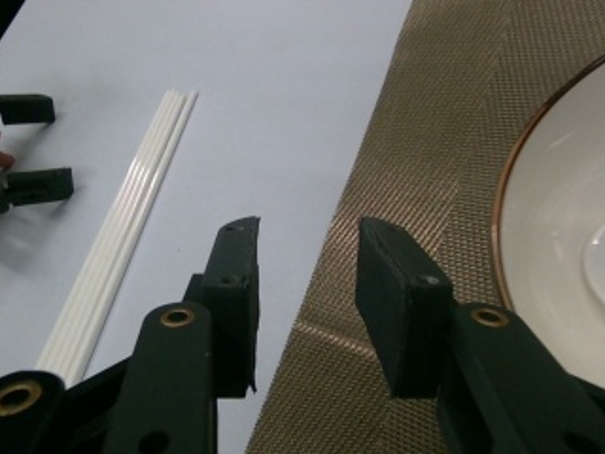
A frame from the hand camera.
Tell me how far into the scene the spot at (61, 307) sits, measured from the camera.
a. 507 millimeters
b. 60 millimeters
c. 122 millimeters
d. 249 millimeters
d.
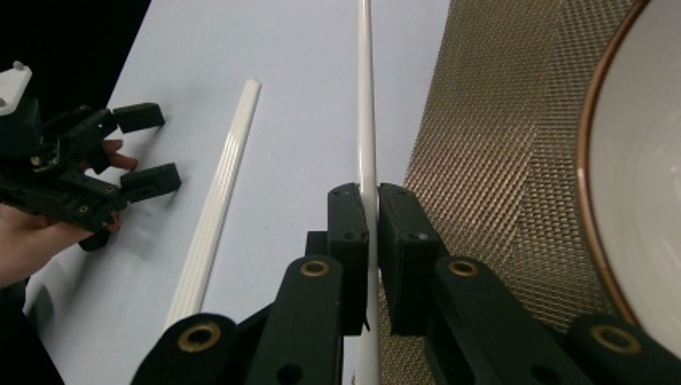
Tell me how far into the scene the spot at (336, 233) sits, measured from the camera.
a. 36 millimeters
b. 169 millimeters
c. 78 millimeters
c.
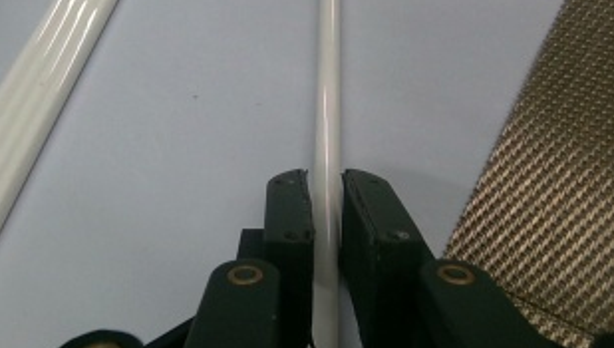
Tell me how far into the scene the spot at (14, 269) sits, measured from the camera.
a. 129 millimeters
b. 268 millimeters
a.
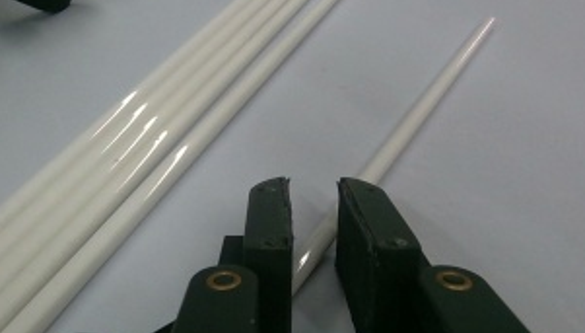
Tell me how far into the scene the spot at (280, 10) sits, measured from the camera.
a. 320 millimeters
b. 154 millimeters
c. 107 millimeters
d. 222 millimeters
b.
